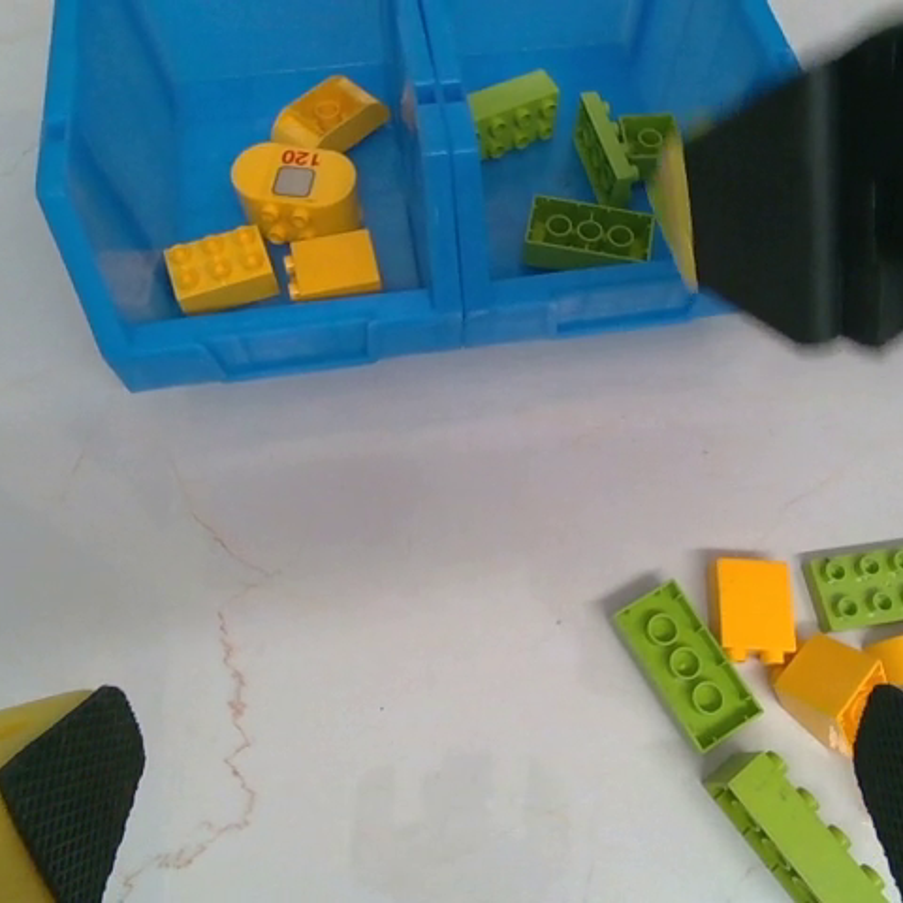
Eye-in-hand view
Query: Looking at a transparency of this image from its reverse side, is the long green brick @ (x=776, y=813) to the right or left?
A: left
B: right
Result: A
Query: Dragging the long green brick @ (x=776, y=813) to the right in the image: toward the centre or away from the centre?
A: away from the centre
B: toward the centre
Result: A
